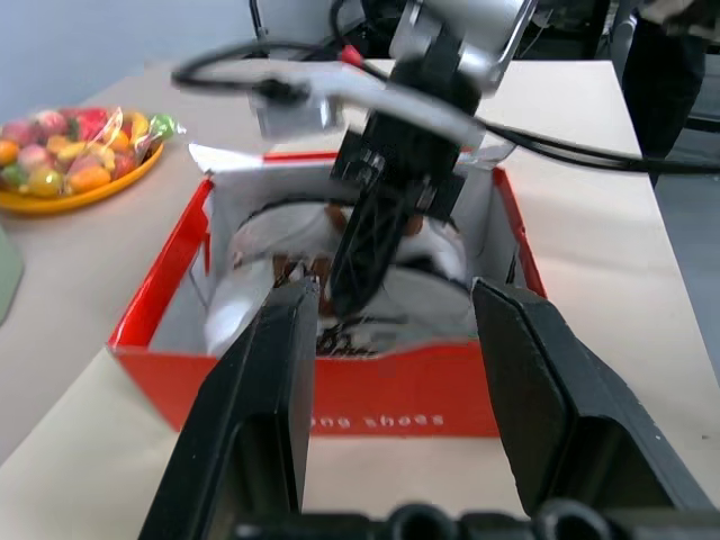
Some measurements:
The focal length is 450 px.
[request] What depth would a depth sensor at the camera report for the spot at <45, 163> in meters? Roughly is fine.
[reply] About 0.45 metres
[request] Please identify which of the spot at <419, 245> and the spot at <509, 315> is nearest the camera.
[reply] The spot at <509, 315>
[request] whats closer to the camera the spot at <91, 223> or the spot at <163, 137>
[reply] The spot at <91, 223>
[request] What's the distance between the spot at <45, 163> and the spot at <353, 133> in meters? Roughly is fine.
[reply] About 0.40 metres
[request] Is it more than 0.1 metres from the camera to the spot at <440, 275>?
[reply] Yes
[request] distance camera the spot at <353, 133>
Answer in meters. Roughly is fine.
[reply] About 0.21 metres
